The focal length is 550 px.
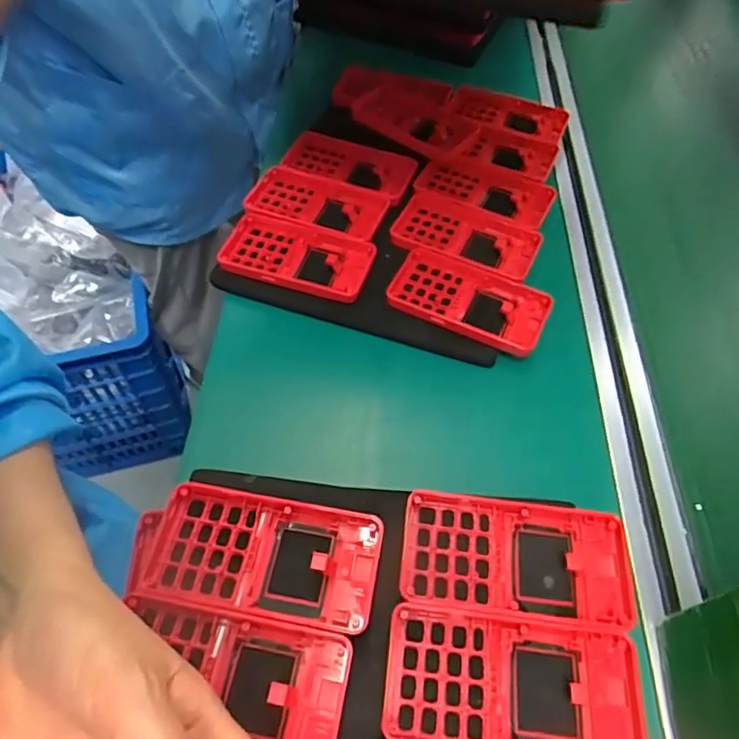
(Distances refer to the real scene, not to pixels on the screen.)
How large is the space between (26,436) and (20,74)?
0.408 metres

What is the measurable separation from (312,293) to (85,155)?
32.6 centimetres

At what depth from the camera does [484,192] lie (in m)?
0.533

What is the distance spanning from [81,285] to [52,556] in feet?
3.299

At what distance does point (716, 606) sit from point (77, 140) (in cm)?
65.2

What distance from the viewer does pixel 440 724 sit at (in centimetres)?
26.5

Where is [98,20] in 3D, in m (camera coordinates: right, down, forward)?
(-0.224, -0.288, 0.456)

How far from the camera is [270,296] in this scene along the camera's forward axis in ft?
1.455

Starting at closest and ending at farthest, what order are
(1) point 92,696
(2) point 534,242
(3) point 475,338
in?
(1) point 92,696 < (3) point 475,338 < (2) point 534,242

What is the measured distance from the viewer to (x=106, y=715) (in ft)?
0.640

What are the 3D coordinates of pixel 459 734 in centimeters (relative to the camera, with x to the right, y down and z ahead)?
(4.3, 17.4, 26.3)

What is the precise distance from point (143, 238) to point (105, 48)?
24.2cm

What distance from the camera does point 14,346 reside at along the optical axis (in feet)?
1.058

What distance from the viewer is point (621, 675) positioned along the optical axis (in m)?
0.278

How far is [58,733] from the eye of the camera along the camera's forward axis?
216mm

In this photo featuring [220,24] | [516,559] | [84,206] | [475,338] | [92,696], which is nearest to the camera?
[92,696]

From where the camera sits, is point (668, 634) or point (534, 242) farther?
point (534, 242)

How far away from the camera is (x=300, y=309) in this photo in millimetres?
448

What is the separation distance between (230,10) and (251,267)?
30.6 cm

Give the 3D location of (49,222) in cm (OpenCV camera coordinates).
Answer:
(-67.4, -30.9, 116.1)

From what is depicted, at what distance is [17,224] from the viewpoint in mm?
1074

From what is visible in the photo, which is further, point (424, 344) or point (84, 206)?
point (84, 206)

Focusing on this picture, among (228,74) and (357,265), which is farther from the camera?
(228,74)
